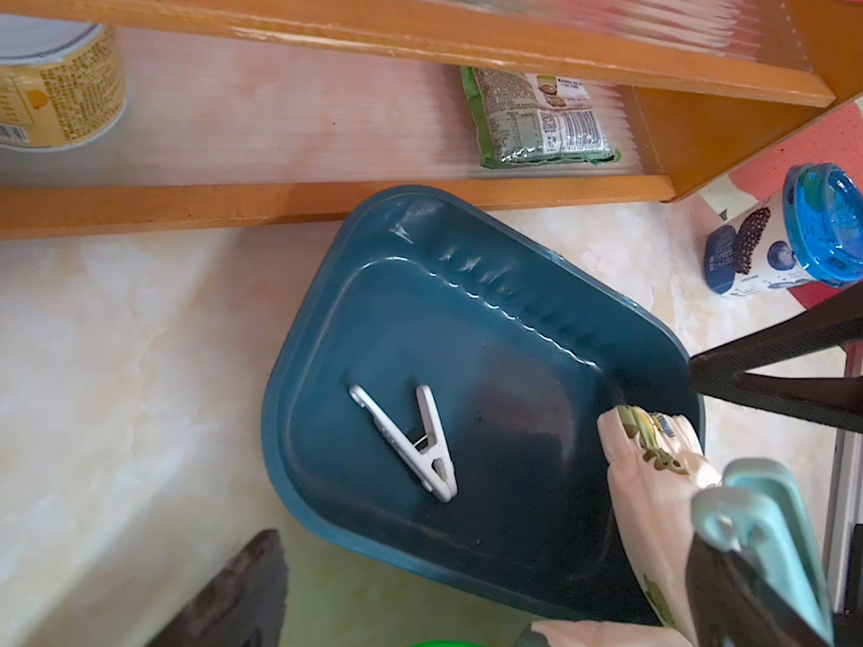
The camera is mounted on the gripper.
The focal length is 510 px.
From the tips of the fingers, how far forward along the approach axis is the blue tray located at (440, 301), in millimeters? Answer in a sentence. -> Depth-wise, along the approach, the blue tray located at (440, 301) lies in front of the fingers by 217 millimeters.
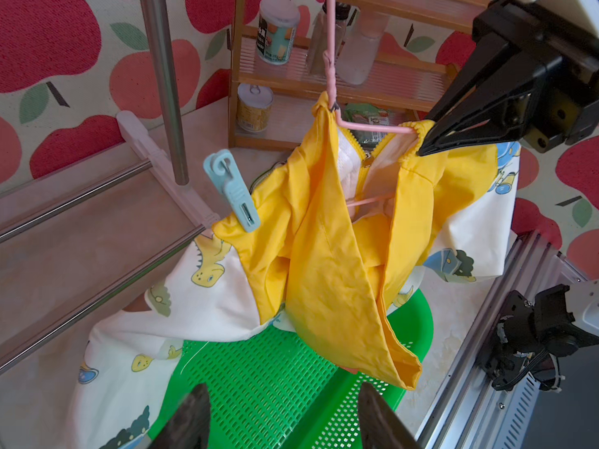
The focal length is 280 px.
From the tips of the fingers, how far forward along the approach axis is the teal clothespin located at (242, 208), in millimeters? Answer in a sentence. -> Depth-wise, along the approach, the teal clothespin located at (242, 208) lies in front of the fingers by 114 millimeters.
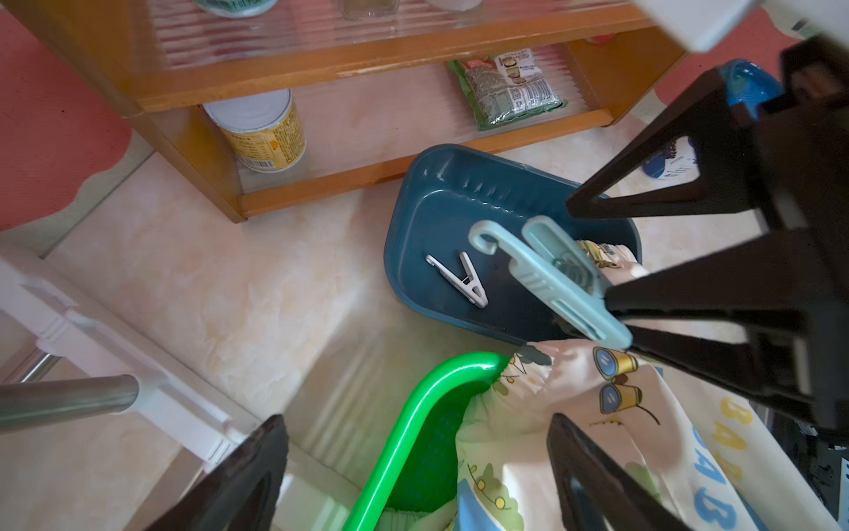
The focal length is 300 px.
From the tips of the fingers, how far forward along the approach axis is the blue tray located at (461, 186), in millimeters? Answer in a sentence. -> Depth-wise, along the approach, the blue tray located at (461, 186) lies in front of the fingers by 279 millimeters.
